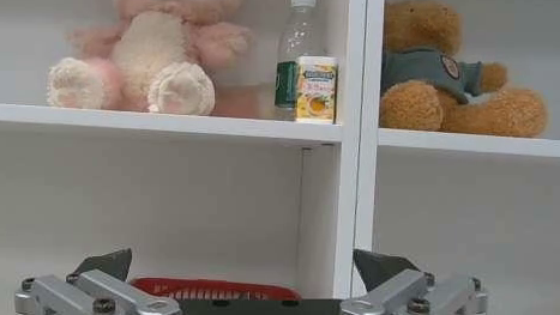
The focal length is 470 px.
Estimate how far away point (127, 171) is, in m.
0.729
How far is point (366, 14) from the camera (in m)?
0.497
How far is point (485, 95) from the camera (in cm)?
69.6
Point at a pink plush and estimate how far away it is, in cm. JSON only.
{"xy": [145, 64], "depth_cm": 58.5}
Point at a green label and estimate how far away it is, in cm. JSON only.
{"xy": [287, 68], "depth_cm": 58.8}
